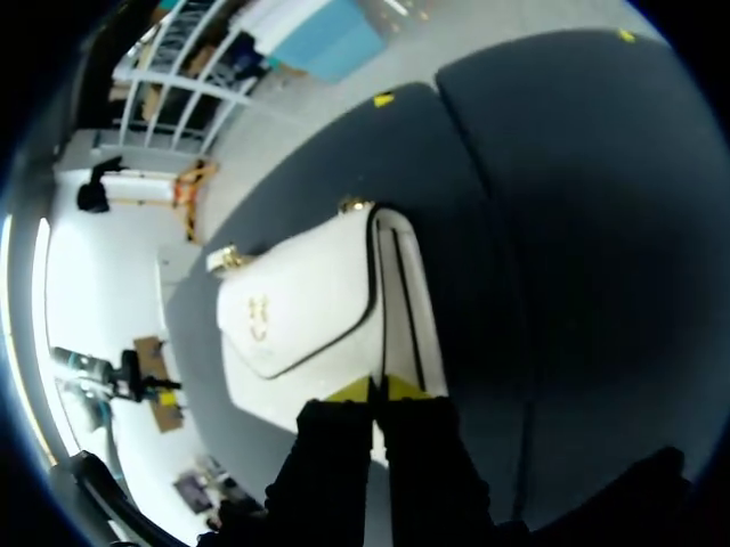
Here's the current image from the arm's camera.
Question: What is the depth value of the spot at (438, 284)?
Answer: Roughly 0.147 m.

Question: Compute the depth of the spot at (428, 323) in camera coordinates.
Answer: Roughly 0.127 m.

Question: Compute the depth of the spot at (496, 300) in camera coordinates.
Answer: Roughly 0.128 m.

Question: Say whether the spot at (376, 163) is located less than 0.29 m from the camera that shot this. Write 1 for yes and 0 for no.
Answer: 1

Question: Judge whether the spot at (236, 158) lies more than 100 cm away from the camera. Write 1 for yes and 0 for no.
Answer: 1

